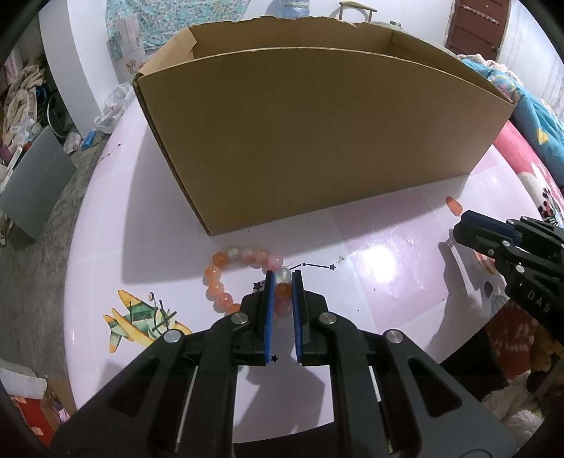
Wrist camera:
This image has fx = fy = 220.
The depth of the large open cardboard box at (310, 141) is 4 inches.
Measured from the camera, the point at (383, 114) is 3 inches away.
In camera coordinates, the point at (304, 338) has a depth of 3 inches.
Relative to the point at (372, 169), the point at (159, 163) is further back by 2 inches.
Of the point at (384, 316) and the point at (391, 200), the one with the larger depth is the point at (391, 200).
